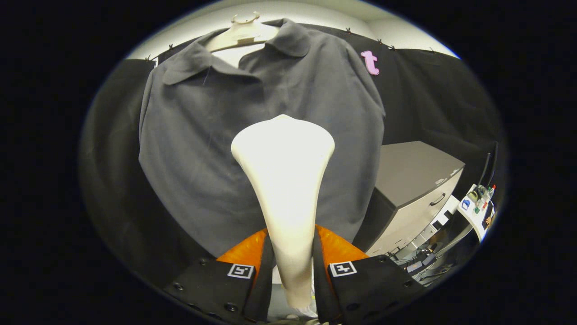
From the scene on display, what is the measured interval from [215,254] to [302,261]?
0.30m

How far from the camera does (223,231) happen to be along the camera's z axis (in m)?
0.25

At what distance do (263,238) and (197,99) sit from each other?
22.4 cm

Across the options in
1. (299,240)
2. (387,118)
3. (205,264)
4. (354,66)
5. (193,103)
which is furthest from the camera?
(387,118)

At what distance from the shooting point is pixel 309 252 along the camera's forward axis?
10.9cm

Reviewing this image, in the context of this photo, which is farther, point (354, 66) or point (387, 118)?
point (387, 118)

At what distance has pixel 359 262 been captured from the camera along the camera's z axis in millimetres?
63

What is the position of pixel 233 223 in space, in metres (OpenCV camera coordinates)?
(-0.112, 0.119, 0.246)

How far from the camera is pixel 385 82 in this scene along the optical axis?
870 mm

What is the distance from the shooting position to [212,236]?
24.6 cm

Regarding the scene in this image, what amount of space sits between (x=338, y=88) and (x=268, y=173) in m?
0.22

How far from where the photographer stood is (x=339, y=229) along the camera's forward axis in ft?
1.07

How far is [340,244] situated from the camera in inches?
3.84

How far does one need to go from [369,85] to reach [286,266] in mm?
338

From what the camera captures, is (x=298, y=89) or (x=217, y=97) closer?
(x=217, y=97)

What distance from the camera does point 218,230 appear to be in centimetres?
24.5

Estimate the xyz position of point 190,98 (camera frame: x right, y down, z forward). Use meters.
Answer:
(-0.151, -0.119, 0.157)

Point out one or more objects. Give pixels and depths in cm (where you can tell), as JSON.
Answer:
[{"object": "small white table", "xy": [476, 212]}, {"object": "pale hanger", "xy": [241, 34]}, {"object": "floor", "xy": [412, 247]}, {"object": "grey cabinet", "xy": [415, 189], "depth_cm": 26.6}, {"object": "dark grey polo shirt", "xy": [198, 135], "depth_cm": 18.7}, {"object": "white garment steamer", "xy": [284, 171], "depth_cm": 11.5}]
